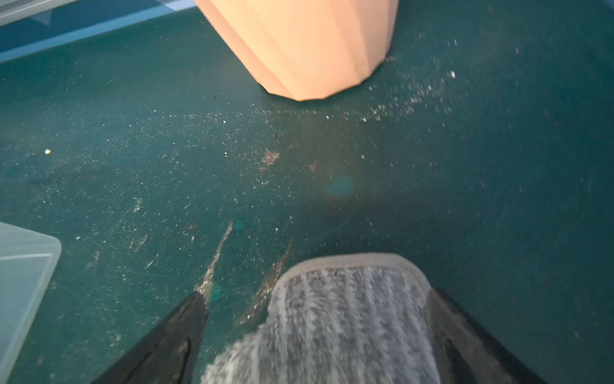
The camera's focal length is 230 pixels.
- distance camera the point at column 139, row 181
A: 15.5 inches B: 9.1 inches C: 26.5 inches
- B: 9.1 inches
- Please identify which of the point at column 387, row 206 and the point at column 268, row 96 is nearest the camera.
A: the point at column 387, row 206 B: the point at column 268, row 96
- A: the point at column 387, row 206
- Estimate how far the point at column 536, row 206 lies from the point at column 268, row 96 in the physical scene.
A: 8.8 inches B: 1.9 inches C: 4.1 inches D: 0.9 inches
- A: 8.8 inches
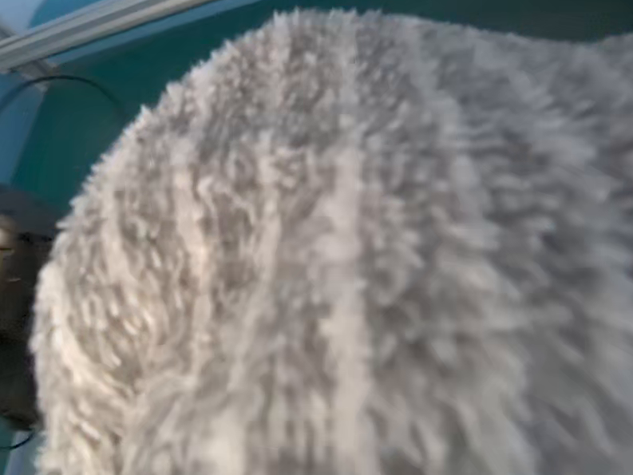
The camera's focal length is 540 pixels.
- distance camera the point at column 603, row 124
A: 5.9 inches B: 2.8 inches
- B: 2.8 inches
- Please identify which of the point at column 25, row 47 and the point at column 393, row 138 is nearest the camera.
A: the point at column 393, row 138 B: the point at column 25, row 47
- A: the point at column 393, row 138
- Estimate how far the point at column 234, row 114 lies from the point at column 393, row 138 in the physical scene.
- 0.8 inches
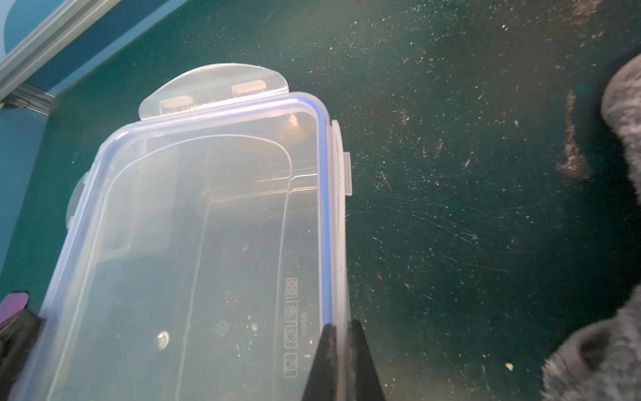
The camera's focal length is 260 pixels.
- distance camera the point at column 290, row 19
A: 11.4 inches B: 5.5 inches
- A: 11.4 inches
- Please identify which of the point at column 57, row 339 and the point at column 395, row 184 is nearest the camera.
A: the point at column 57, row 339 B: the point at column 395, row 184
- A: the point at column 57, row 339
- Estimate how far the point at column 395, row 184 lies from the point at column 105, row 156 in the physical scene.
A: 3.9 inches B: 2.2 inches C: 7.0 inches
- C: 7.0 inches
